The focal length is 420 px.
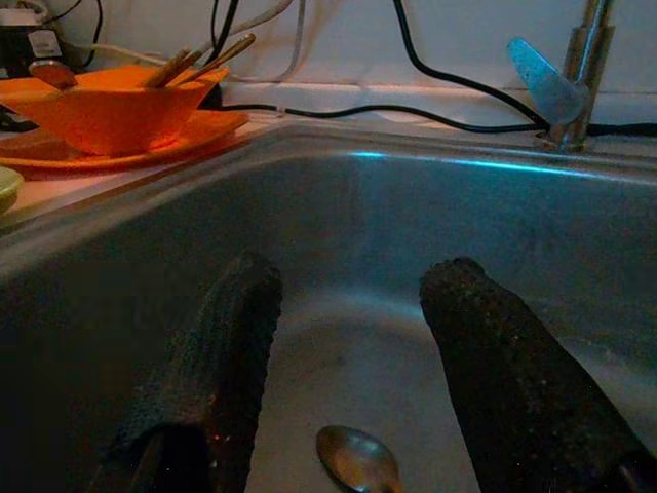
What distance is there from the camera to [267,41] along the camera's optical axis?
1.512 feet

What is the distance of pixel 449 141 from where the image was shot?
352 mm

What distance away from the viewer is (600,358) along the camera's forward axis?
0.324 m

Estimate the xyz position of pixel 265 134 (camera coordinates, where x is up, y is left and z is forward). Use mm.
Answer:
(103, 59, 402)

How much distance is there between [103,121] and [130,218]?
4.13 inches

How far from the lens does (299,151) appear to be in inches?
14.40

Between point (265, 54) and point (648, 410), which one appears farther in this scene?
point (265, 54)

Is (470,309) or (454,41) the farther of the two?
(454,41)

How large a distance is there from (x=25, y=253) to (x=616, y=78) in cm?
43.6

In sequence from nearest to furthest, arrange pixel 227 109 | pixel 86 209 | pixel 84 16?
pixel 86 209 → pixel 227 109 → pixel 84 16

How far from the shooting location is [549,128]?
35.1 centimetres

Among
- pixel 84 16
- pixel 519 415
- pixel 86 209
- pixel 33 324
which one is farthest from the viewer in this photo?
pixel 84 16

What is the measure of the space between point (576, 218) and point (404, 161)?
136 mm

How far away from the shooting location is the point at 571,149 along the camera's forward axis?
317 millimetres

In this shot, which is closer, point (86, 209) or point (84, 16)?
point (86, 209)

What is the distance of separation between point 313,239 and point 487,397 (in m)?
0.306

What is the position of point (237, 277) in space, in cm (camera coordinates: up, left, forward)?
(-0.8, 1.8, 8.6)

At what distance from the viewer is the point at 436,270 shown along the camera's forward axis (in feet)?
0.321

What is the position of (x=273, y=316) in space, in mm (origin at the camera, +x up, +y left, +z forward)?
(-18, 12, 95)

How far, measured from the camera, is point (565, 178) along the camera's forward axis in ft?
0.981

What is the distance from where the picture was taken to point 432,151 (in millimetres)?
343

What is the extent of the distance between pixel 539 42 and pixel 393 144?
145mm

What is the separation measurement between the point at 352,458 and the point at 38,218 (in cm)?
25.7
